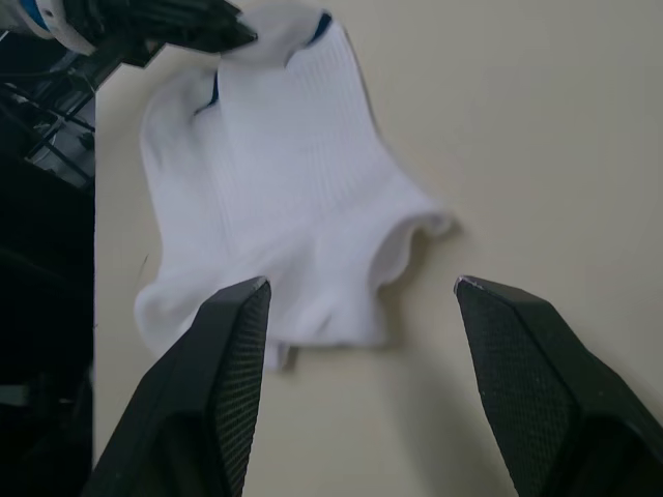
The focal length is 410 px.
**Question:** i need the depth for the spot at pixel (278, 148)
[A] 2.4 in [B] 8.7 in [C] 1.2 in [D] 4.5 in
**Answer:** B

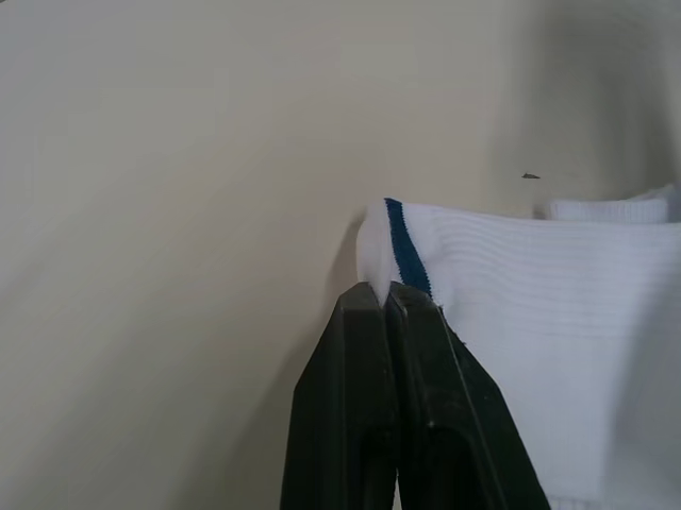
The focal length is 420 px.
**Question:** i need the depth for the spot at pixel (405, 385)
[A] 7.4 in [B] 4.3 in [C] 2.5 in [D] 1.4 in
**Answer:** C

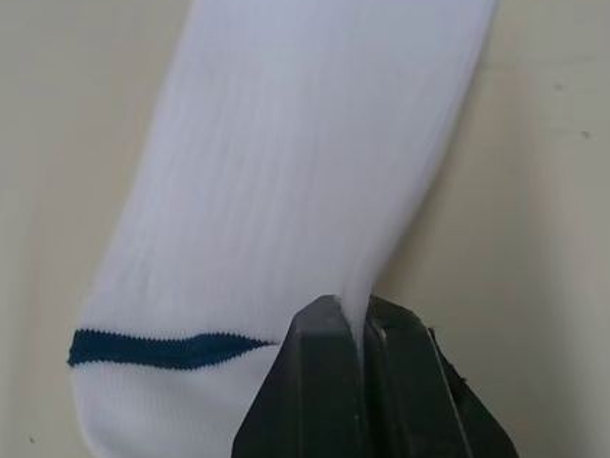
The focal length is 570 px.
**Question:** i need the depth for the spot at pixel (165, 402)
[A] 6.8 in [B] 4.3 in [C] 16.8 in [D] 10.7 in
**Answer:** B

